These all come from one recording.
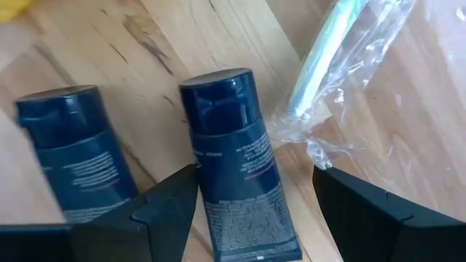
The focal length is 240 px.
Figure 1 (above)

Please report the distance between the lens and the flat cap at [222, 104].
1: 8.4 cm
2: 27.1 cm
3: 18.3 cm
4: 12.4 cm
1
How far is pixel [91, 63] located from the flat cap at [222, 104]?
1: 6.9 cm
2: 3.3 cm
1
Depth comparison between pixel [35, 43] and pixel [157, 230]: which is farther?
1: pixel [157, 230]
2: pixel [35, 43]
2
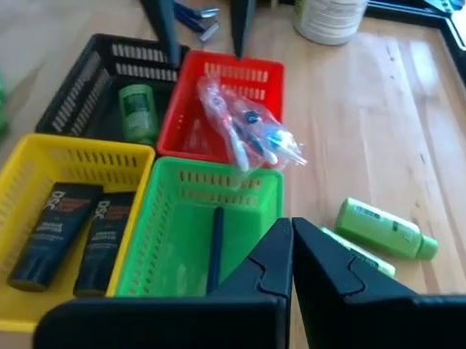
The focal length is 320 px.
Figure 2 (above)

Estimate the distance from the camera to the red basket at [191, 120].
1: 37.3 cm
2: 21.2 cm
1
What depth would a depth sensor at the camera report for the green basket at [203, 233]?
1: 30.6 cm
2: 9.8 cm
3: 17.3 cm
1
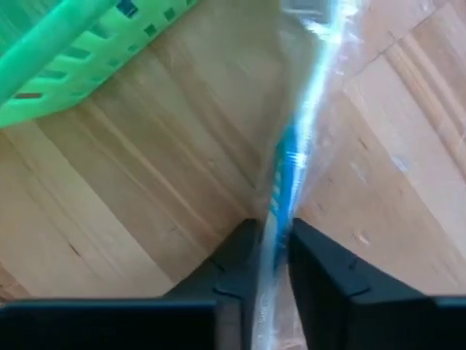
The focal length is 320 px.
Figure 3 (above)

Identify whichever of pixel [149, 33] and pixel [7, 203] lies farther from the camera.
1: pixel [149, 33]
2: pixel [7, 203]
2
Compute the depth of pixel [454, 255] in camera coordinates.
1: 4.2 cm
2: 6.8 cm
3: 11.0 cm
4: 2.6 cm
3
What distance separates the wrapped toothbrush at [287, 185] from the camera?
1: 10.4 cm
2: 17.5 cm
1
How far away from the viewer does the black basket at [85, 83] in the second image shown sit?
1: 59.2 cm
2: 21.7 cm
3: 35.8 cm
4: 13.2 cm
3
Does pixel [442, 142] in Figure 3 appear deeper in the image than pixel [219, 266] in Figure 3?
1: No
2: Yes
2
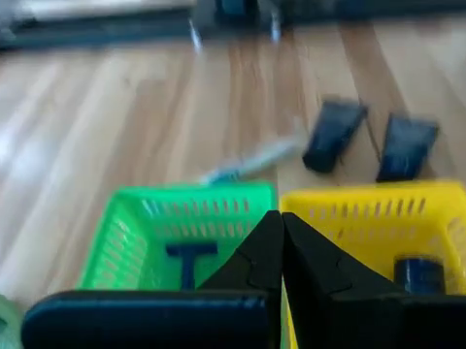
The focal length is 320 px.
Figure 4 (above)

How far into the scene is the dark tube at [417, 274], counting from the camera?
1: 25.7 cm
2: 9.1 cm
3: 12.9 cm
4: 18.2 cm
4
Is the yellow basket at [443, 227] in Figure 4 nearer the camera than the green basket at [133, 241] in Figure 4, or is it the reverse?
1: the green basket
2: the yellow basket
2
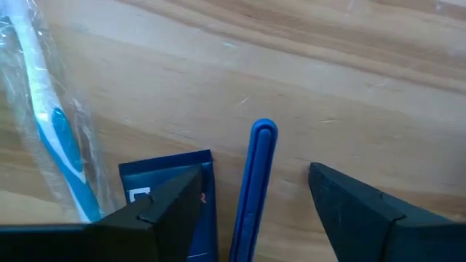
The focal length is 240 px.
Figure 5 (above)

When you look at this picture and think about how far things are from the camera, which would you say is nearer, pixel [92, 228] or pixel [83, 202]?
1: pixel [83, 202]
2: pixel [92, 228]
2
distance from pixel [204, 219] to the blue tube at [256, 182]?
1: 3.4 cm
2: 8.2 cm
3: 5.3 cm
1
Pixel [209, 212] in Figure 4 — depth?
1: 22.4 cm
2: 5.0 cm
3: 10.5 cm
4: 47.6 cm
1
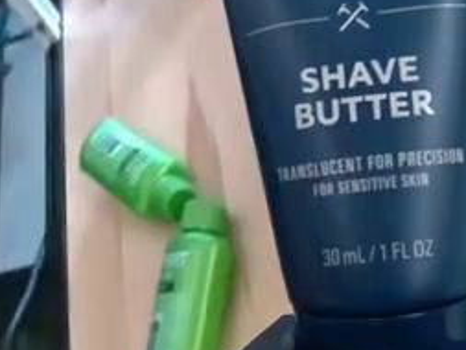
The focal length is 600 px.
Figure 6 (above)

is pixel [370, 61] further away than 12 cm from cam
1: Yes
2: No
2
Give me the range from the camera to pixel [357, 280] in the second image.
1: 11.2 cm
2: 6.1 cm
2
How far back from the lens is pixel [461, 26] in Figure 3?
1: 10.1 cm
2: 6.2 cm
1
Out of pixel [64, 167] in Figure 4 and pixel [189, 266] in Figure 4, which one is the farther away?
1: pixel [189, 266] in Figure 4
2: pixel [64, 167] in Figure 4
2
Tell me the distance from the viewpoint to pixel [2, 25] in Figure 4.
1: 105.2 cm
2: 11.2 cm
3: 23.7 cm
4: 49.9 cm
4
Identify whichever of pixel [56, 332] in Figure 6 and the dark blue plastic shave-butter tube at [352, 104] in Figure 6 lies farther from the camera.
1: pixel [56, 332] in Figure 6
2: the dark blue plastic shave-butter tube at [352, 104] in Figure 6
1
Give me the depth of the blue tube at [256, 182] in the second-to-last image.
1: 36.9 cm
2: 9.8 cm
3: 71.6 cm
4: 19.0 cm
2
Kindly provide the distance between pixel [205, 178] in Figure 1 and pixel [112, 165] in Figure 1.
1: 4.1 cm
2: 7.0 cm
1
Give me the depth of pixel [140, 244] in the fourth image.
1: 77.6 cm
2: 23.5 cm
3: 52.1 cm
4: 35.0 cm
2
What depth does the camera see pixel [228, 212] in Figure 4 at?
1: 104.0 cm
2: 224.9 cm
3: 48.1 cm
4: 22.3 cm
4
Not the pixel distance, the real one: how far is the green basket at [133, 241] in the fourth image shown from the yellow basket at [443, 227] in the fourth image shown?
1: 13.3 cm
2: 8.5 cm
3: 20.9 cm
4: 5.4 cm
3
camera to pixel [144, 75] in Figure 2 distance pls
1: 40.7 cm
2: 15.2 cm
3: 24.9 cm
1
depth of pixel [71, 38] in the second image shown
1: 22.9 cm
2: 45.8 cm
2
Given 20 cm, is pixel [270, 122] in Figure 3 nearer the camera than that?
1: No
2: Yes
2
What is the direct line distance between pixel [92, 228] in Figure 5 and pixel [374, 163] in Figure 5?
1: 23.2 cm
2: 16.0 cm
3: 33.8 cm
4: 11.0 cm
4
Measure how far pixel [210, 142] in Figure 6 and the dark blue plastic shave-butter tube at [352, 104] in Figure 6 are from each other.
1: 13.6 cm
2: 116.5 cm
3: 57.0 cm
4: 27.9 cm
4
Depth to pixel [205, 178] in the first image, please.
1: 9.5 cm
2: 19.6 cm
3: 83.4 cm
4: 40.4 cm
1
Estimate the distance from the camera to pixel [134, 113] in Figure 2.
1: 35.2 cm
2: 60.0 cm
1
